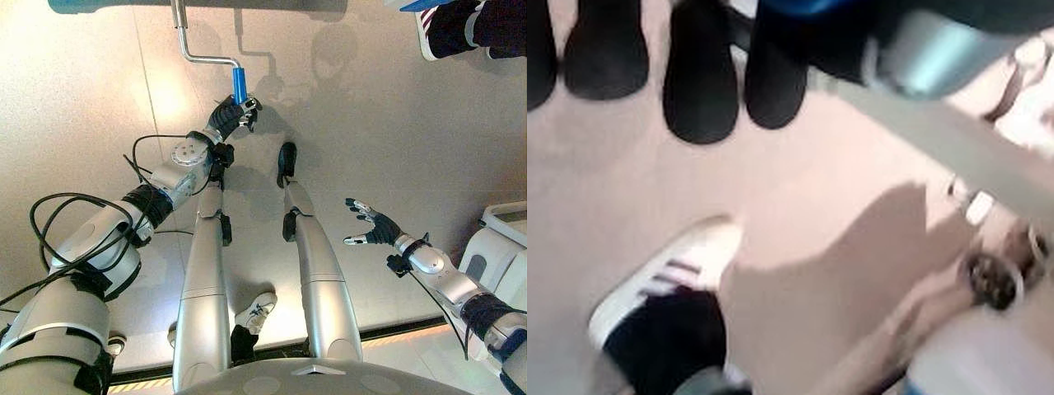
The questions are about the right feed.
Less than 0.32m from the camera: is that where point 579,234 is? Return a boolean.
false

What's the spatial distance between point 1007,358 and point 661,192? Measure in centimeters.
approximately 51.9cm

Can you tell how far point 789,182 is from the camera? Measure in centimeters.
approximately 97.7cm

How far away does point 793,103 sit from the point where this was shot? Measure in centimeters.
approximately 13.1cm

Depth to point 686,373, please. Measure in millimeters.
approximately 724mm

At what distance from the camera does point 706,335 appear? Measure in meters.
approximately 0.770m

